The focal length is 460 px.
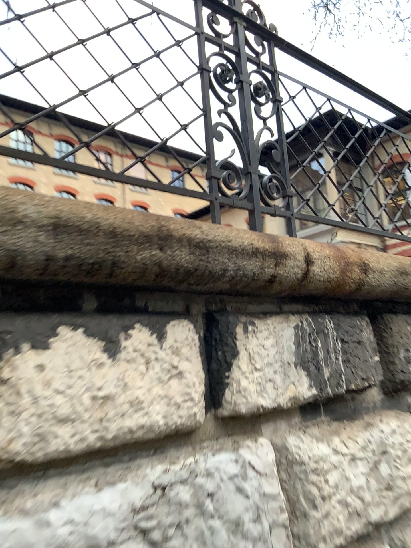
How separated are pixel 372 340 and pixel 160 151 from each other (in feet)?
3.96

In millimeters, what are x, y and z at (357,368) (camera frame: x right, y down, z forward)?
(593, 388, 1784)

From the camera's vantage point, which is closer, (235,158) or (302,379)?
(302,379)

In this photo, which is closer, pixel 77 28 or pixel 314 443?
pixel 77 28

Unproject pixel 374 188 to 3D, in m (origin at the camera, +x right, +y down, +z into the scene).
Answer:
(0.90, -0.42, 2.42)

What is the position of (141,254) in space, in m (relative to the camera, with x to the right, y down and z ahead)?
(-0.15, -0.03, 1.12)

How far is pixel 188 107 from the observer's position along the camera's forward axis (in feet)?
5.34

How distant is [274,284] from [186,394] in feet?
1.50

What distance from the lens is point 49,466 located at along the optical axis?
1069 millimetres

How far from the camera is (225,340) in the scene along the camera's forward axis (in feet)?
4.66

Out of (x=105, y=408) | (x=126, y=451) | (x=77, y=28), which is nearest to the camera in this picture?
(x=105, y=408)

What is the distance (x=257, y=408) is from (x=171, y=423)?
1.03 ft

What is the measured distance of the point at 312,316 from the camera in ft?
5.59

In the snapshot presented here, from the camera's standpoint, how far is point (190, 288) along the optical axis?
1333 millimetres

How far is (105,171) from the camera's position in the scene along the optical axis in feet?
4.40

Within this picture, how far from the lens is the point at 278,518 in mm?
1288

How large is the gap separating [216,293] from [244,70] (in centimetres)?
98

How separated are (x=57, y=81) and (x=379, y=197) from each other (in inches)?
68.3

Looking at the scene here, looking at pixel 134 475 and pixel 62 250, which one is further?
pixel 134 475

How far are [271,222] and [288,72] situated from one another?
0.79 meters

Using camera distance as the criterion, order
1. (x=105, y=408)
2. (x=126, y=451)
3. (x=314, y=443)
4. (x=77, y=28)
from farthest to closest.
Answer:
(x=314, y=443) > (x=77, y=28) > (x=126, y=451) > (x=105, y=408)

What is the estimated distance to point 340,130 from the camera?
89.1 inches

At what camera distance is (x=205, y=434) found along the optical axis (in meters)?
1.35
